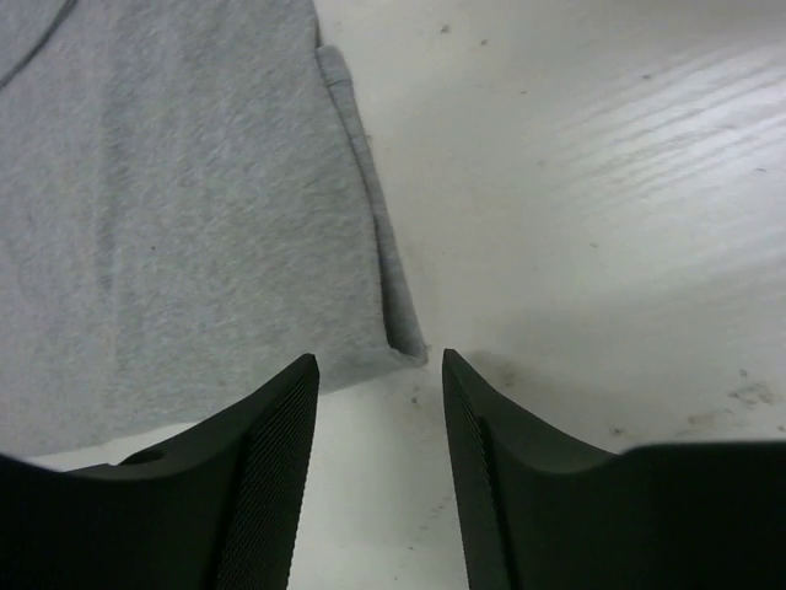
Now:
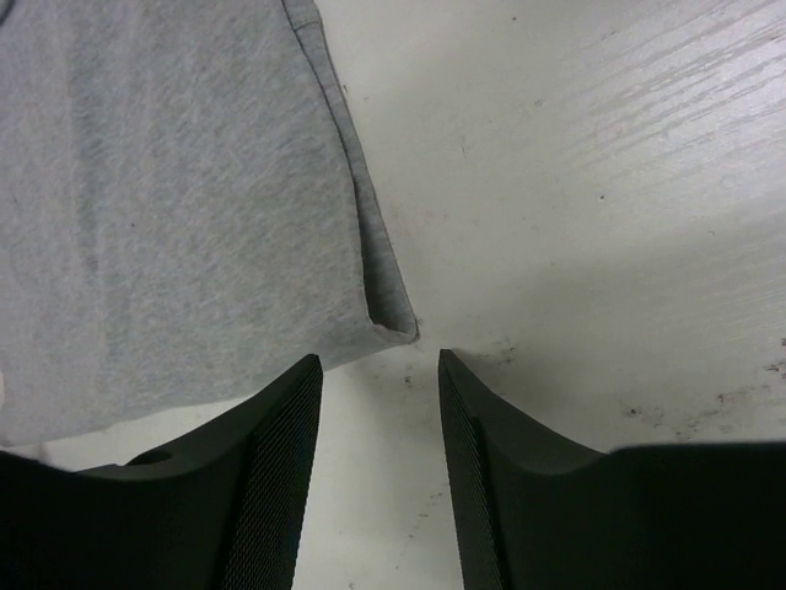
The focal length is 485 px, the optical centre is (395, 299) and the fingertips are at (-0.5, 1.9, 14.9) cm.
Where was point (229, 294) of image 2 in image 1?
[246, 316]
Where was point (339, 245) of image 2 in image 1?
[359, 276]
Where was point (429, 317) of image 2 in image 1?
[437, 344]
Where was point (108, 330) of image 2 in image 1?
[119, 346]
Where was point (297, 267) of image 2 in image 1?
[317, 294]
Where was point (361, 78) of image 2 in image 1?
[385, 130]
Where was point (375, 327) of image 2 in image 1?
[391, 351]
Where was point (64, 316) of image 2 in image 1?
[71, 332]
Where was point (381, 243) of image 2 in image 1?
[396, 277]
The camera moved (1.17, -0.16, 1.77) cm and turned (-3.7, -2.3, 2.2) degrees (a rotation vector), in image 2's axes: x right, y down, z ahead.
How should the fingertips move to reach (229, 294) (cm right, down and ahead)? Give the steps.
Same point in image 1: (246, 316)
Lens distortion: small
With the camera's turn undone = (246, 316) rotated by (3.7, 2.3, -2.2) degrees = (267, 290)
Disparity in x = 267 − 229 = 38 px
Pixels from centre = 267 − 395 = -128 px
Depth = (focal length × move right − pixels from centre × move ahead) / disparity = (485 × 1.17 − (-128) × 1.77) / 38 = (567.45 − (-226.56)) / 38 = 794.01 / 38 = 20.9 cm
Right of the camera = (x − centre x) × depth / focal length = (229 − 395) × 20.9 / 485 = -7.2 cm
Down from the camera = (y − centre y) × depth / focal length = (294 − 299) × 20.9 / 485 = -0.2 cm
From the fingertips = (right, down, depth) − fingertips = (-7.2, -0.2, 20.9) − (-0.5, 1.9, 14.9) = (-6.7, -2.1, 6.0) cm
Between the fingers? no
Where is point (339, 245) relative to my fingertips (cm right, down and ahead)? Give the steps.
Same point in image 1: (359, 276)
Lens distortion: small
With the camera's turn undone = (359, 276) rotated by (3.7, 2.3, -2.2) degrees = (377, 246)
Disparity in x = 377 − 339 = 38 px
Pixels from centre = 377 − 395 = -18 px
Depth = (focal length × move right − pixels from centre × move ahead) / disparity = (485 × 1.17 − (-18) × 1.77) / 38 = (567.45 − (-31.86)) / 38 = 599.31 / 38 = 15.8 cm
Right of the camera = (x − centre x) × depth / focal length = (339 − 395) × 15.8 / 485 = -1.8 cm
Down from the camera = (y − centre y) × depth / focal length = (245 − 299) × 15.8 / 485 = -1.8 cm
From the fingertips = (right, down, depth) − fingertips = (-1.8, -1.8, 15.8) − (-0.5, 1.9, 14.9) = (-1.3, -3.7, 0.9) cm
Between the fingers? no
